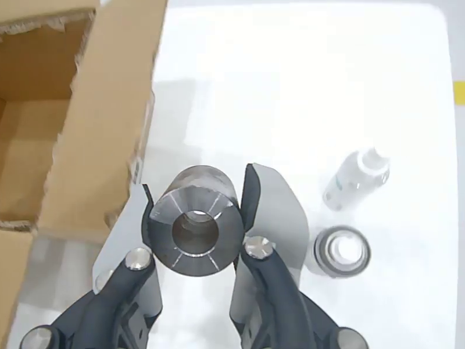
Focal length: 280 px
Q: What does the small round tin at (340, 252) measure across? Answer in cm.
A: The width of the small round tin at (340, 252) is 4.4cm.
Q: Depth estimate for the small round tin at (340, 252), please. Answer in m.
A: Relative to the camera, the small round tin at (340, 252) sits at a depth of 0.224m.
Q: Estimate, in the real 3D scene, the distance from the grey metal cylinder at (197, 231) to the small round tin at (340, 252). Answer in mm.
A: Going straight from the grey metal cylinder at (197, 231) to the small round tin at (340, 252) covers 168mm.
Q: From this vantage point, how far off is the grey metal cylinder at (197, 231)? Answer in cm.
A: The distance between the lens and the grey metal cylinder at (197, 231) is 10.4cm.
